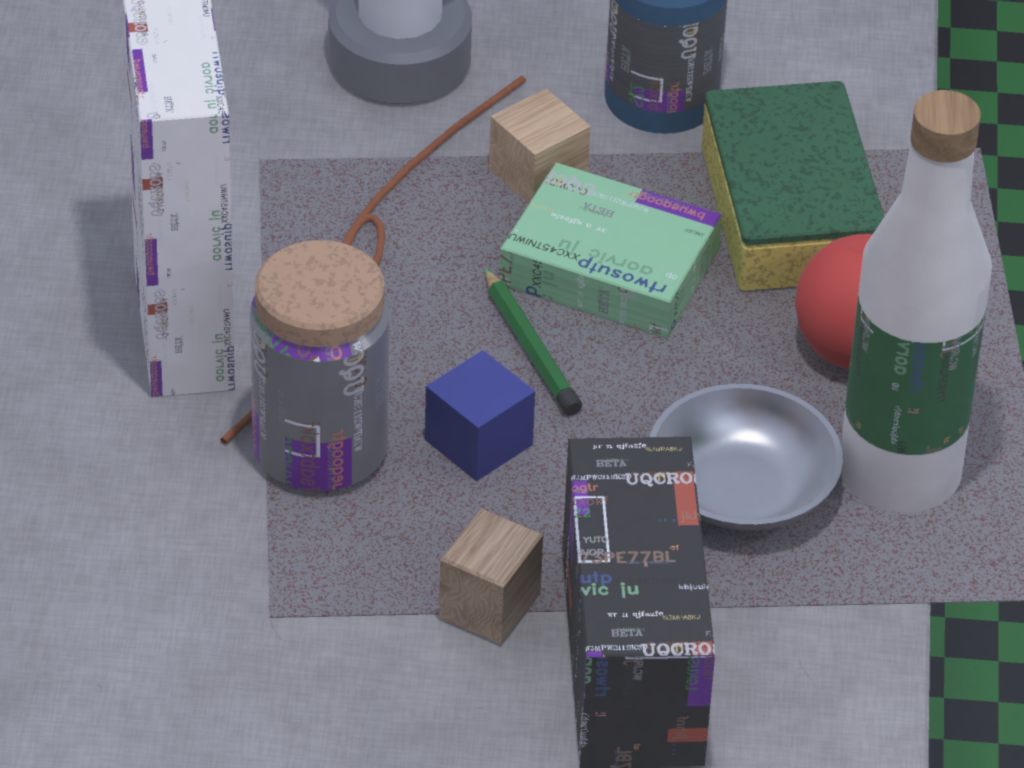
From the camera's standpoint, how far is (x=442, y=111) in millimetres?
2319

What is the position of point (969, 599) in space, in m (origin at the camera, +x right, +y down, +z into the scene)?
(0.216, 0.102, 2.085)

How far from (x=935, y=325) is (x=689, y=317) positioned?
20.9 centimetres

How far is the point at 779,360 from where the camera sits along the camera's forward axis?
219.4 centimetres

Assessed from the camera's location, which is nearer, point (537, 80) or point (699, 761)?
point (699, 761)

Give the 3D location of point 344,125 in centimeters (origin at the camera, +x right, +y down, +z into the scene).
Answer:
(-8.8, -13.5, 230.9)

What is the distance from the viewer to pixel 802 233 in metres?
2.20

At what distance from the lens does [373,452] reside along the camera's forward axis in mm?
2114

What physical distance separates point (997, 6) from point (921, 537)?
1703 mm

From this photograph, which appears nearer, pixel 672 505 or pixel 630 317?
pixel 672 505

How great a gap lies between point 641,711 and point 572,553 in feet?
0.30

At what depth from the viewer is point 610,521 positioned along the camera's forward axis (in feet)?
6.58

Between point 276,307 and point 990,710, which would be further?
point 990,710

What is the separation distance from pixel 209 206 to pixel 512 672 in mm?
262

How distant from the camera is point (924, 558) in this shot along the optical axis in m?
2.10

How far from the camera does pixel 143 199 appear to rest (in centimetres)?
207.0

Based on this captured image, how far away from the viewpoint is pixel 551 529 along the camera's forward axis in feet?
6.92
